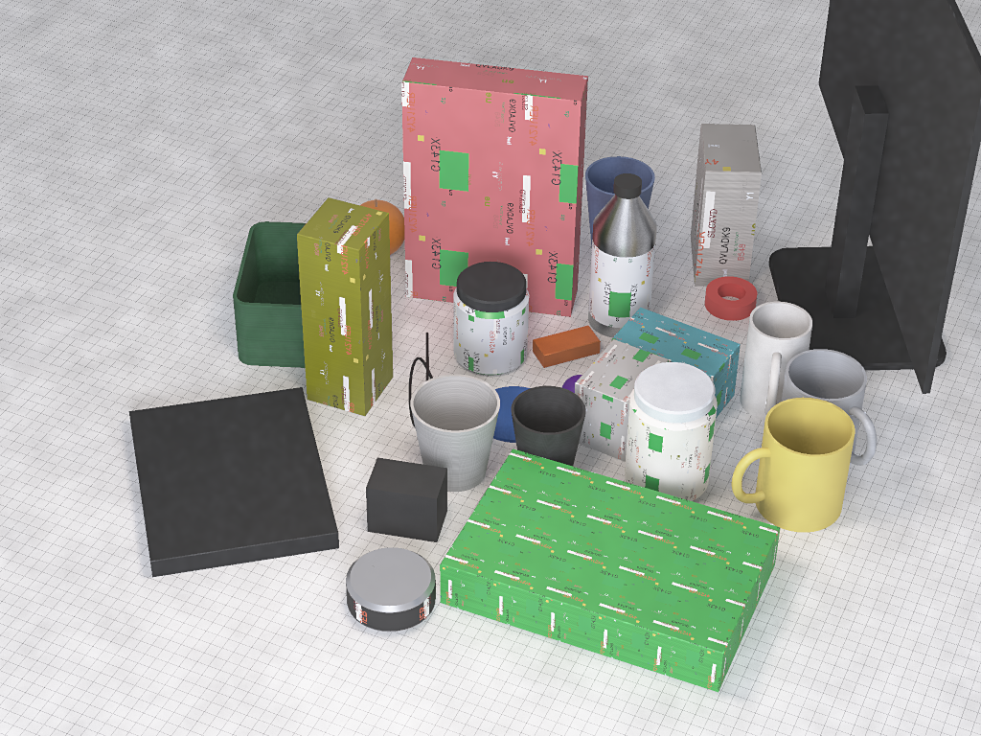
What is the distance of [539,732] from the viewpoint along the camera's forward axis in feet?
5.824

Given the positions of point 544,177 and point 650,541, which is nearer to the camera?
point 650,541

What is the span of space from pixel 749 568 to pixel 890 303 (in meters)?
0.514

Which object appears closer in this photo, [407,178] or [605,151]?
[407,178]

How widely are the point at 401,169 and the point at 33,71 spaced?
54.6cm

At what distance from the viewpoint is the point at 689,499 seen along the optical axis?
6.551 feet

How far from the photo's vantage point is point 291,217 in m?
2.384

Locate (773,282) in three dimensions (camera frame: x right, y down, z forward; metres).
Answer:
(0.327, -0.099, 2.290)

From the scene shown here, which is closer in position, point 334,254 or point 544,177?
point 334,254

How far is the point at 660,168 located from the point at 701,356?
46.5cm

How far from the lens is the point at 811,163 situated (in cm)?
248.6

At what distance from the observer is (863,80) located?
217.0cm

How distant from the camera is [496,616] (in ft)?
6.150

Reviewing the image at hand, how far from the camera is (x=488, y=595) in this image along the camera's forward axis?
186.1 cm

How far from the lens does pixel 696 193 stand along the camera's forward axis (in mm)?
2288

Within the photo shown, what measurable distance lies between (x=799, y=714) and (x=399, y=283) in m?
0.747

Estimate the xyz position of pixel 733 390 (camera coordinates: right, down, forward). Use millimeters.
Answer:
(261, 24, 2127)
